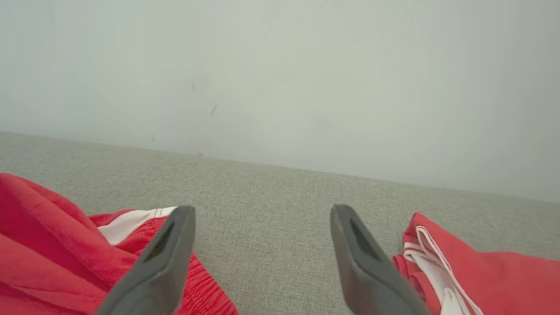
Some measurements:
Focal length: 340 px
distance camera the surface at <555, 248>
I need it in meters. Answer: 0.300 meters.
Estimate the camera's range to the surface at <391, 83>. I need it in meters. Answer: Looks like 0.488 meters.
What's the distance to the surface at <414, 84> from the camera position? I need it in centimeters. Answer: 48.3 centimeters, roughly.
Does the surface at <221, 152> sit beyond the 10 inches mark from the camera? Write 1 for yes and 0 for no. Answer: 1
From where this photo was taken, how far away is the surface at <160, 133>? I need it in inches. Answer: Roughly 23.2 inches.
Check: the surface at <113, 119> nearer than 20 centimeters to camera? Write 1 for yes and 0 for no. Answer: 0
